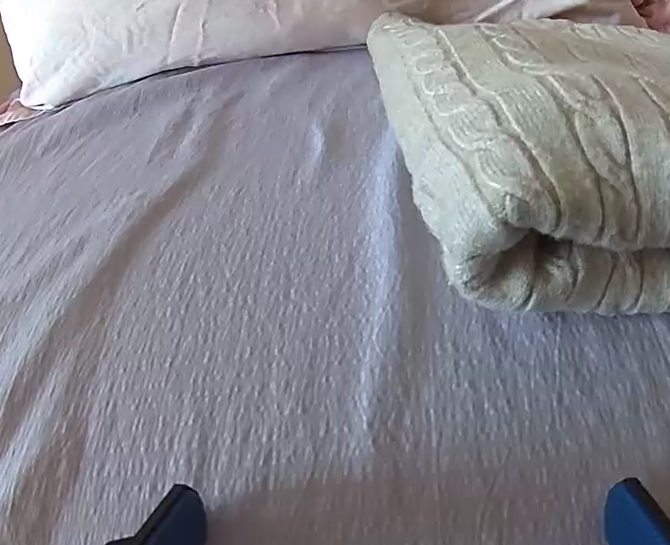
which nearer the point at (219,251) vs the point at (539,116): the point at (539,116)
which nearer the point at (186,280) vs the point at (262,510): the point at (262,510)
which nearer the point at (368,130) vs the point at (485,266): the point at (485,266)
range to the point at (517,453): 11.1 centimetres
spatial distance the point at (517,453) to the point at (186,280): 12.5 centimetres
